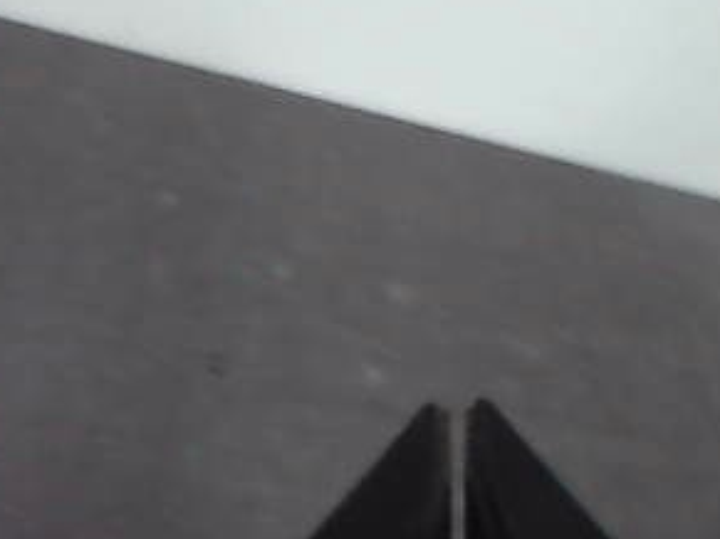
Relative to the camera, point [458, 443] sits at a depth of 118 mm.
Between point [350, 379] and point [3, 50], the more distant from the lens is point [3, 50].
From the lens, point [523, 505] is about 98 mm away.
From the look of it, point [92, 283] is 559 mm from the camera.
In the comparison between point [18, 339] and point [505, 260], the closer to the camera is point [18, 339].
